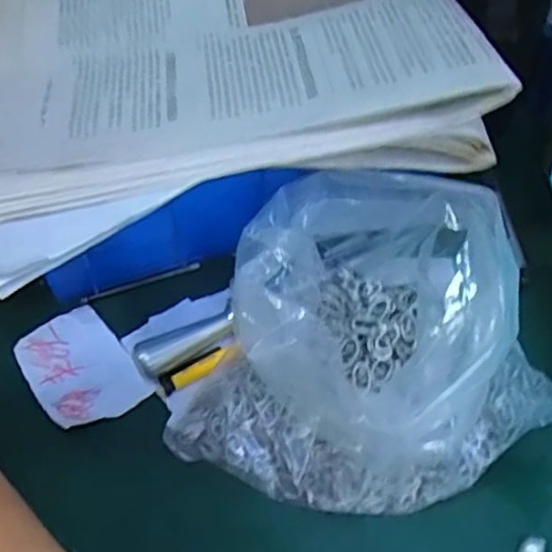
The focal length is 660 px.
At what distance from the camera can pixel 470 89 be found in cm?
32.0

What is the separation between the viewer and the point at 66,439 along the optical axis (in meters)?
0.35

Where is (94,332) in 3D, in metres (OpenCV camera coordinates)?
(-0.106, 0.033, 0.386)

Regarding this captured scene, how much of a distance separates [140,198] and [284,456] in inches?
5.74

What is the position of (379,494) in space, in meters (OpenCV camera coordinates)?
(0.049, 0.104, 0.317)

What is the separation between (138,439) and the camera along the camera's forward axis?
0.35m

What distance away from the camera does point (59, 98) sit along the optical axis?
1.176 feet

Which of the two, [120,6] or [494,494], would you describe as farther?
[120,6]

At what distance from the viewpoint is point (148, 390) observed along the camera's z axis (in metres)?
0.36

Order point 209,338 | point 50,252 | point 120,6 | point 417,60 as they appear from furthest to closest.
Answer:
point 120,6
point 209,338
point 417,60
point 50,252

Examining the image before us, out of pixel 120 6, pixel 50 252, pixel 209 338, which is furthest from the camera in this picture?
pixel 120 6

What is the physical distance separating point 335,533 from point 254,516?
0.130ft

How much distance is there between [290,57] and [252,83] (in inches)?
1.10

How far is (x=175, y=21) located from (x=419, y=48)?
0.15 metres

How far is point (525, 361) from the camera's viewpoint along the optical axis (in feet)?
1.17

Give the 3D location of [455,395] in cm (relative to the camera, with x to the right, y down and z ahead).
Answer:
(8.9, 5.9, 32.8)

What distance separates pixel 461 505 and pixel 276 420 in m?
0.10

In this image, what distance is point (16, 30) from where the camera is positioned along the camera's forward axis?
40.1 centimetres

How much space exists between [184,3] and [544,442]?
0.33 m

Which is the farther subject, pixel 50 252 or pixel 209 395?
pixel 209 395

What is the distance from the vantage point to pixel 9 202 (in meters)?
0.33

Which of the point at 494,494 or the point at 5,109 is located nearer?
the point at 494,494

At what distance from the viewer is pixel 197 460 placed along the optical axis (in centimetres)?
34.2
